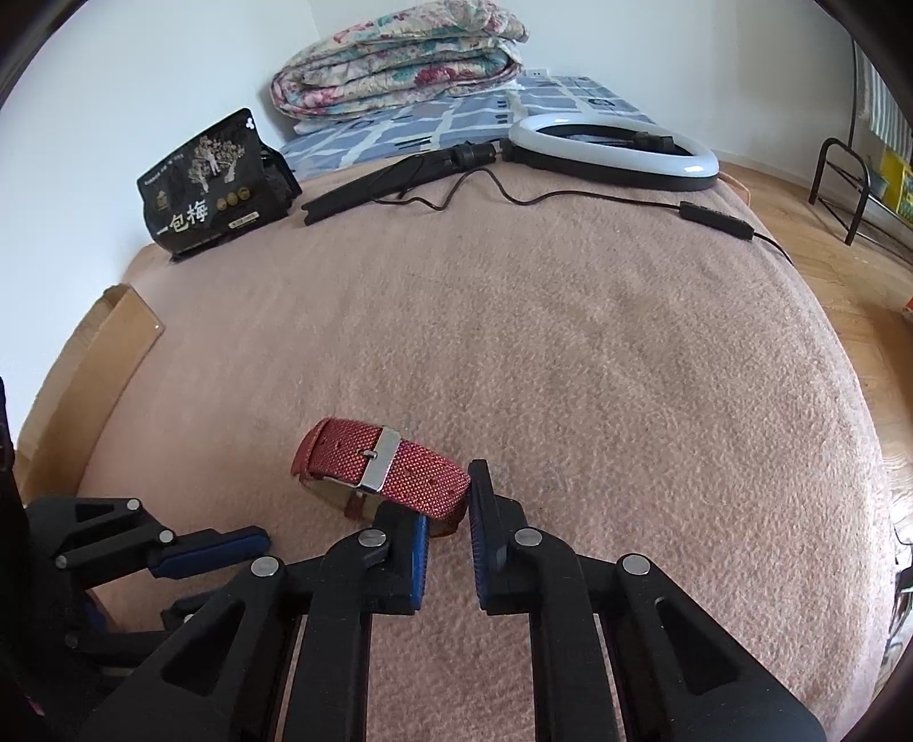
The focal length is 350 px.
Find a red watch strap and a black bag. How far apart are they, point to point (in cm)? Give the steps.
Red watch strap: pixel (423, 480), depth ~ 9.3 cm
Black bag: pixel (220, 186), depth ~ 31.1 cm
Gap across the image ~ 37.5 cm
Depth gap = 31.1 - 9.3 = 21.8 cm
Distance = sqrt(gap across the image**2 + depth gap**2) = sqrt(37.5**2 + 21.8**2) = 43.4 cm
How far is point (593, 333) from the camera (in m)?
0.17
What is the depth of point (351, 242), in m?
0.27
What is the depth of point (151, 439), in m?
0.19
